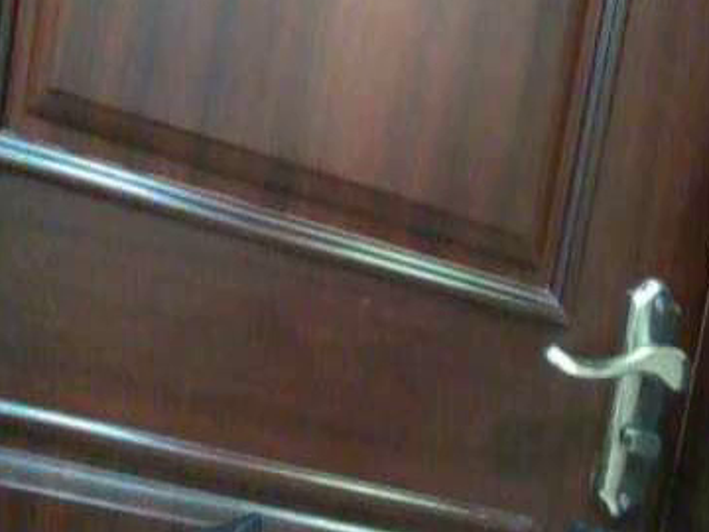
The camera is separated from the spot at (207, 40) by 46.1 cm.
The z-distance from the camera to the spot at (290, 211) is 47.0 cm.
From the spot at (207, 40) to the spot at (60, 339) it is 18.8 cm.
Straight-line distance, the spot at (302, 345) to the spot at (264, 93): 13.8 cm.
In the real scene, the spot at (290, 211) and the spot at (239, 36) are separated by 9.8 cm, point to point.
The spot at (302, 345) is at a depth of 47.3 cm.
